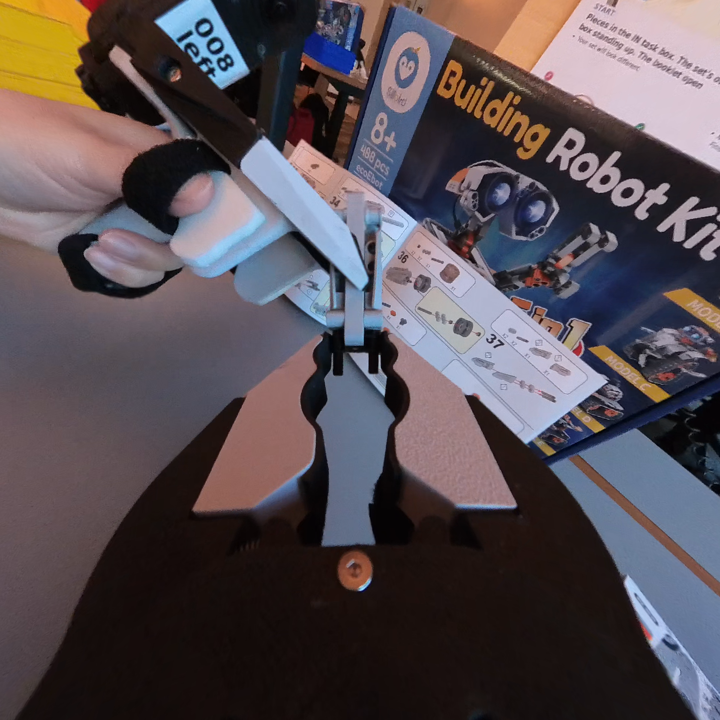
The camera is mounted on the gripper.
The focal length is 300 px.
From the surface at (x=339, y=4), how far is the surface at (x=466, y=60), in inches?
Close to 88.7 in.
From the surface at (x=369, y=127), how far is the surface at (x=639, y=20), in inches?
Close to 8.5 in.
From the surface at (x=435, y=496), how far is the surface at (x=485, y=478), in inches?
Close to 0.5 in.
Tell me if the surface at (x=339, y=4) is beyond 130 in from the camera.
no
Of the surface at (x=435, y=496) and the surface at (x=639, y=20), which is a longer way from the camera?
I think the surface at (x=639, y=20).
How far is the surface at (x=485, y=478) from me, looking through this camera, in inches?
Roughly 2.7 in from the viewpoint.
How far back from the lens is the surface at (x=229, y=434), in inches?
Depth: 3.2 in.
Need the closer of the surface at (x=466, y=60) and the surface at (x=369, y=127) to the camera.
The surface at (x=466, y=60) is the nearer one.
